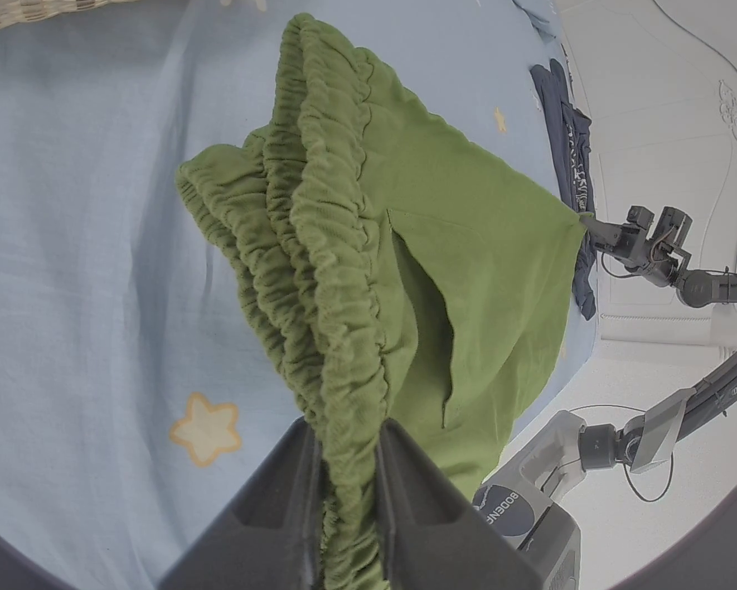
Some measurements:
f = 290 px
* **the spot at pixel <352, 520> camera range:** 6.7 cm
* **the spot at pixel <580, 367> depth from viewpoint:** 64.5 cm
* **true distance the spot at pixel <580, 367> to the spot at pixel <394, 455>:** 79.9 cm
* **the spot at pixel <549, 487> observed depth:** 36.5 cm
